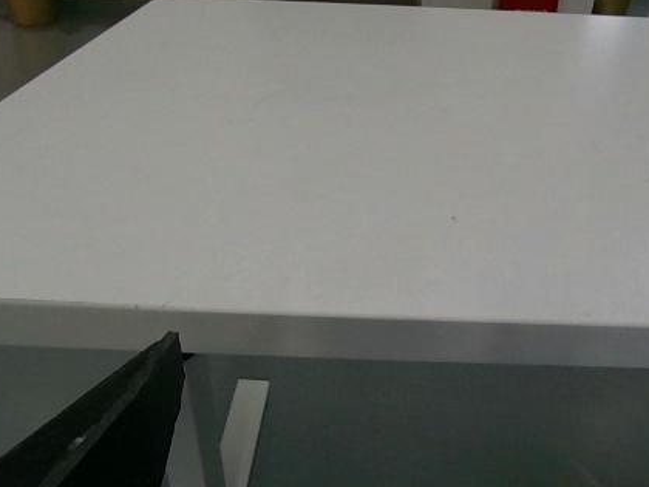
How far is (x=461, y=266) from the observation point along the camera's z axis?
0.30 meters

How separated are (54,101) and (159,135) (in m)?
0.12

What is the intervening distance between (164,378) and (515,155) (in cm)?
36.6

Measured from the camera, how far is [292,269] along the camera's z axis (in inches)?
11.79

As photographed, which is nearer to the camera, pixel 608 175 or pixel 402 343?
pixel 402 343

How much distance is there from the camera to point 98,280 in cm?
29.4

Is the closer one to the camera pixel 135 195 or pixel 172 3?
pixel 135 195

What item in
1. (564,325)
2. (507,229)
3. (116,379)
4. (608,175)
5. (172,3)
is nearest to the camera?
(116,379)

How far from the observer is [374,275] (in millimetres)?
294

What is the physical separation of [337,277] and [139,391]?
0.21 m

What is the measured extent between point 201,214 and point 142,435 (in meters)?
0.27

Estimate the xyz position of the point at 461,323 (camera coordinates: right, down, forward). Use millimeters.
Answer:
(60, 35, 266)

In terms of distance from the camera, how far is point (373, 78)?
0.56 m

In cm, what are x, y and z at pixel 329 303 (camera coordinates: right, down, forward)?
(0.3, 2.7, 27.6)

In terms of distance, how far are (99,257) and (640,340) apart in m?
0.26

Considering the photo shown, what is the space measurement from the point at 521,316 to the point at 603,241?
0.09m

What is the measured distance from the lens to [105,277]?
11.63 inches

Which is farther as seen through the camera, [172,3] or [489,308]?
[172,3]

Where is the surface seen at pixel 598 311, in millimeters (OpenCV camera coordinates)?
(124, 31, 270)

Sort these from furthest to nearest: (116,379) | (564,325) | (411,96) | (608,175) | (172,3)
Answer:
(172,3)
(411,96)
(608,175)
(564,325)
(116,379)

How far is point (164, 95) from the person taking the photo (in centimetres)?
50.9

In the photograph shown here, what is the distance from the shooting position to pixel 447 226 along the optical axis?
0.33 metres

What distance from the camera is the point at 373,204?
1.164 feet
